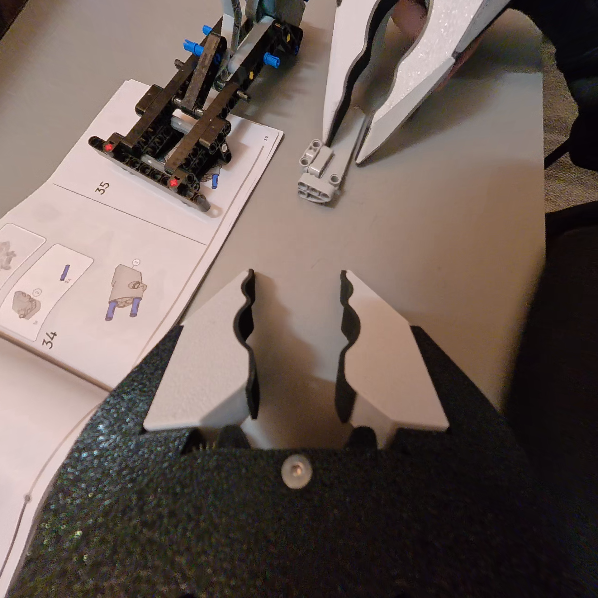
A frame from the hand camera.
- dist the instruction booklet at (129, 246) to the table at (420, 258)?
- roughly 182 millimeters
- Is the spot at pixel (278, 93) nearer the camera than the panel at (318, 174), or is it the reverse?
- Closer: the panel at (318, 174)
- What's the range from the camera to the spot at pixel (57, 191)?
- 166 millimeters.
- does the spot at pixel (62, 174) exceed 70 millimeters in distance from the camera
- Yes.
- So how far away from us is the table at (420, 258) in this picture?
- Around 157 millimeters.
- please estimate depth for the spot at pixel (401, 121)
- I'd estimate 150 millimeters.
